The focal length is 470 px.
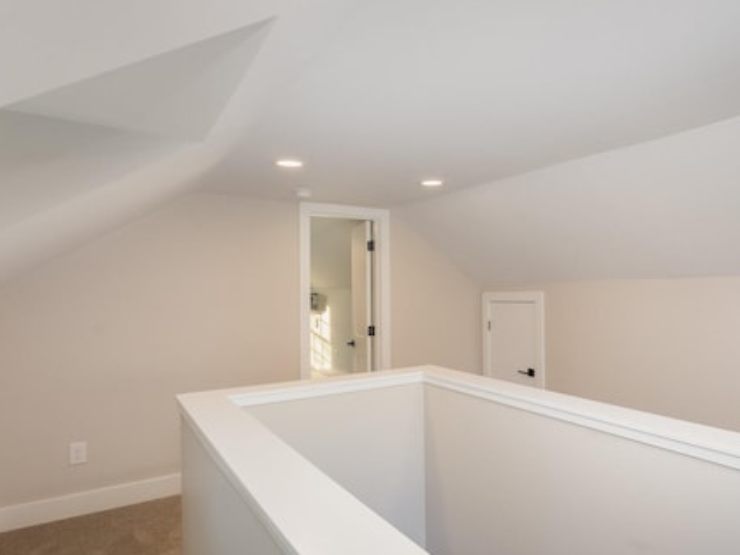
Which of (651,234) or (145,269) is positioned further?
(145,269)

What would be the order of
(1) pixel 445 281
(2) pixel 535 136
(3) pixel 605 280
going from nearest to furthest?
(2) pixel 535 136, (3) pixel 605 280, (1) pixel 445 281

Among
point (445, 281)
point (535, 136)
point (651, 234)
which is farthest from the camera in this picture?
point (445, 281)

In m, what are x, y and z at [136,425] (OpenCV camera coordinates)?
(-1.46, 0.96, 3.27)

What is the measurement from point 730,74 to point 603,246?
5.48 ft

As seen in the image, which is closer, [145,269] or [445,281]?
[145,269]

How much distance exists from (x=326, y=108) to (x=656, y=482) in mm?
1786

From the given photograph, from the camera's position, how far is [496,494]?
6.67 ft

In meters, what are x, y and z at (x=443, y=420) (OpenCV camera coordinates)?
(0.39, 0.74, 2.39)

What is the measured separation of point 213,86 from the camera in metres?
1.32

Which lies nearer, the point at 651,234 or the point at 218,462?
the point at 218,462

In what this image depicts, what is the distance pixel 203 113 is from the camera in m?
1.50

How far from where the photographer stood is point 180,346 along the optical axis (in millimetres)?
3393

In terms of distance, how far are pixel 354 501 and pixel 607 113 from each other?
5.57 feet

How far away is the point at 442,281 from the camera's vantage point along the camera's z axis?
4409mm

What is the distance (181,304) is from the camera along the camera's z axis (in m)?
3.41

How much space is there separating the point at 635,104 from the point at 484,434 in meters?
1.54

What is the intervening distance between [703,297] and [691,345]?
314mm

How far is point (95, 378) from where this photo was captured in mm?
3180

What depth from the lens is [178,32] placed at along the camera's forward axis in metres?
0.87

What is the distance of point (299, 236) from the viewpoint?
3.79 metres

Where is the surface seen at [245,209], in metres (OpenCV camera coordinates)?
(-0.87, -0.48, 3.62)

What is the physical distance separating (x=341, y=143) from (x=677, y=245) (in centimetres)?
202
